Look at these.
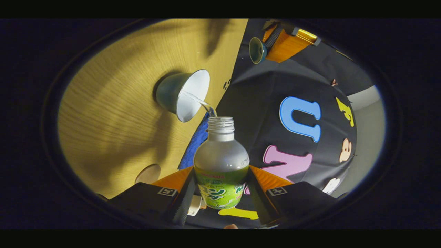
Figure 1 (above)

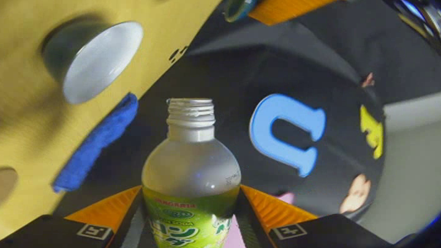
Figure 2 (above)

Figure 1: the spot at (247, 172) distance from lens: 0.119 meters.
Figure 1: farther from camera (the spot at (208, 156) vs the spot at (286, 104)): The spot at (286, 104).
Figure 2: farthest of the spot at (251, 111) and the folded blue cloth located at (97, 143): The spot at (251, 111).
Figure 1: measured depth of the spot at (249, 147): 0.518 meters.
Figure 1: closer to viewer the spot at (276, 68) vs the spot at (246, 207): The spot at (246, 207).
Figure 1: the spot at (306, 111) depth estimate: 0.493 meters.
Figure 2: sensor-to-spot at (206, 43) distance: 0.722 meters.
